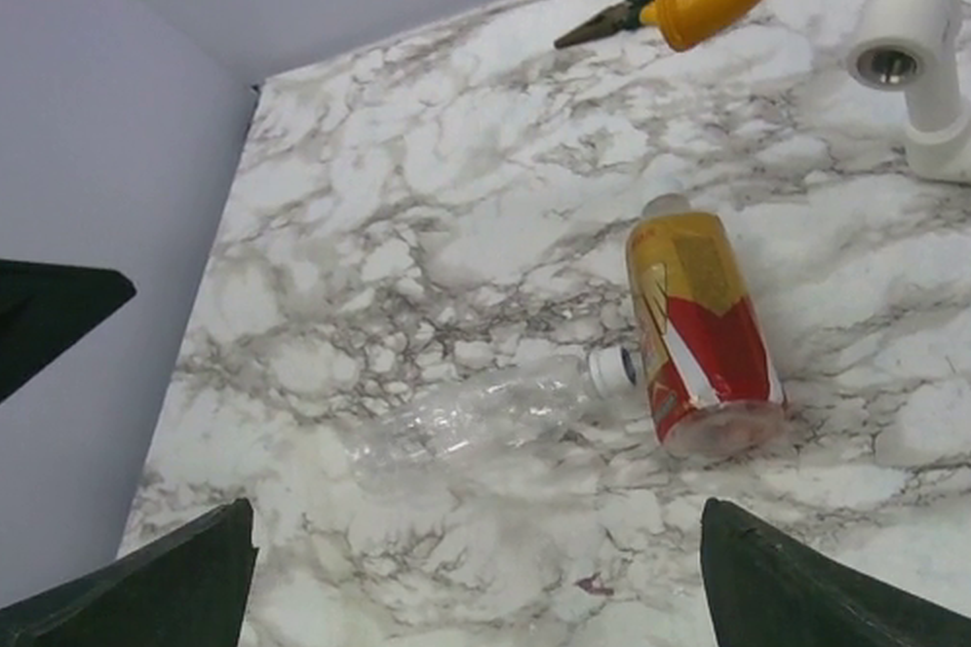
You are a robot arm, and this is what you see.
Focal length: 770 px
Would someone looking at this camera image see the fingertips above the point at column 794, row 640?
yes

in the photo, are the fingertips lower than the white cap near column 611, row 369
yes

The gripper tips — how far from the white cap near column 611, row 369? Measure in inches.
13.7 inches

